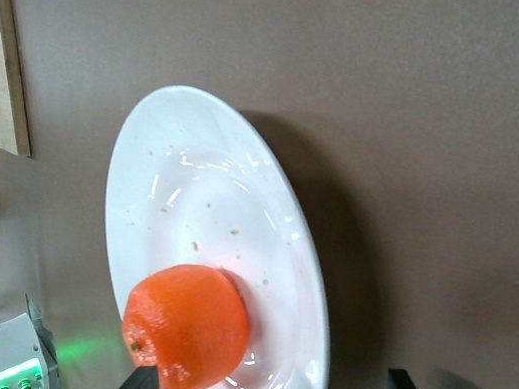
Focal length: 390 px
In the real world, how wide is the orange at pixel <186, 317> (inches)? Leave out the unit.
2.7
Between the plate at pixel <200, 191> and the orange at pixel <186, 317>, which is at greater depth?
plate
